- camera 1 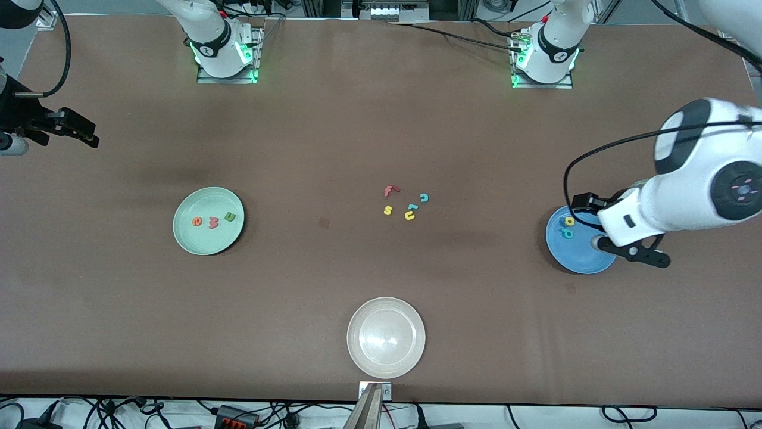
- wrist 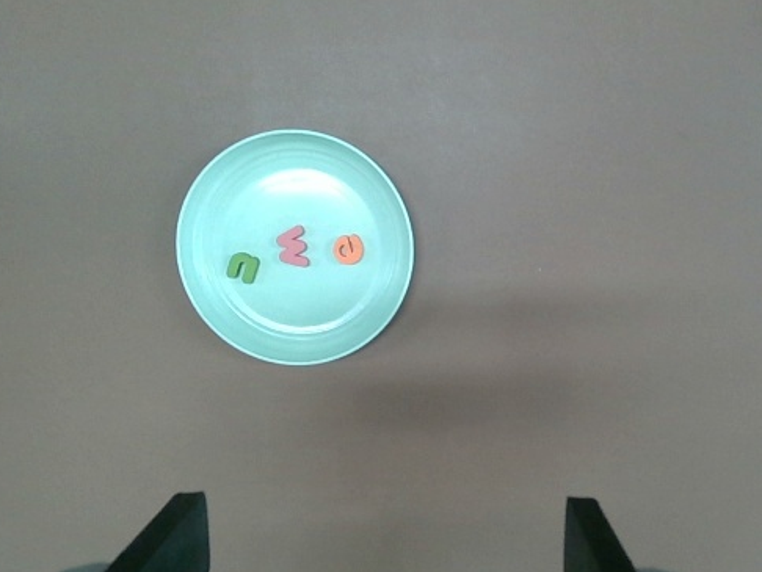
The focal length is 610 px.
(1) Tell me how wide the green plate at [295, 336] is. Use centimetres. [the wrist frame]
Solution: ~20.0 cm
